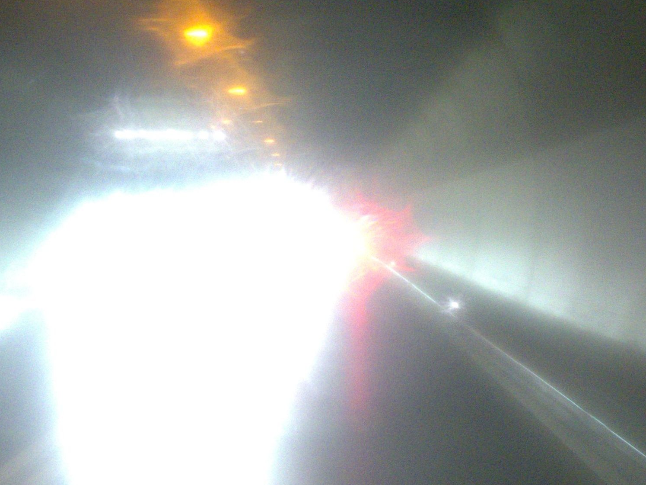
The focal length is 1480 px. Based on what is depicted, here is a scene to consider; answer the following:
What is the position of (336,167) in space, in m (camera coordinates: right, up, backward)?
(0.28, 1.55, -30.81)

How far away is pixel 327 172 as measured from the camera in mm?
30884

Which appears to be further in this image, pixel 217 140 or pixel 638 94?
pixel 217 140

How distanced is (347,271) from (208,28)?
703cm

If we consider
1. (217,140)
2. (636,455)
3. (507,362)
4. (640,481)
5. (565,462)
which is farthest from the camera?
(217,140)

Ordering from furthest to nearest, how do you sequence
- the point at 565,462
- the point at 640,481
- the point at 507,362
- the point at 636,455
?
the point at 507,362, the point at 565,462, the point at 636,455, the point at 640,481

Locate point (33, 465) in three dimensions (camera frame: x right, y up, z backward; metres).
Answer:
(-1.82, -1.40, -9.36)

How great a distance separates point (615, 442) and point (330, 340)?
839 inches

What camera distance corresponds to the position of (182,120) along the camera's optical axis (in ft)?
115

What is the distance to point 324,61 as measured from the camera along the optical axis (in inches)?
1332

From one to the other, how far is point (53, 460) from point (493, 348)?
29.0 ft

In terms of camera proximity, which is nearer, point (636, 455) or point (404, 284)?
point (636, 455)

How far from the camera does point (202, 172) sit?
34.3 meters

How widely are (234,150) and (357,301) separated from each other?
564cm

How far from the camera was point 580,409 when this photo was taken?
38.0 ft

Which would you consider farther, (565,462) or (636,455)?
(565,462)

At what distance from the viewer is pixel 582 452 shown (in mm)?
9673

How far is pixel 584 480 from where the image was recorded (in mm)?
8891

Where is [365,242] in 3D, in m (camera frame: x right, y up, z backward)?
(0.89, 0.00, -30.94)

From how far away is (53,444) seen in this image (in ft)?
33.6

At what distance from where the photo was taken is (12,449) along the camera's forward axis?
28.9 feet

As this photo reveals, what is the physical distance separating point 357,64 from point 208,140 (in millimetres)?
3883

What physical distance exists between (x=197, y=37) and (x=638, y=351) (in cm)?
1329
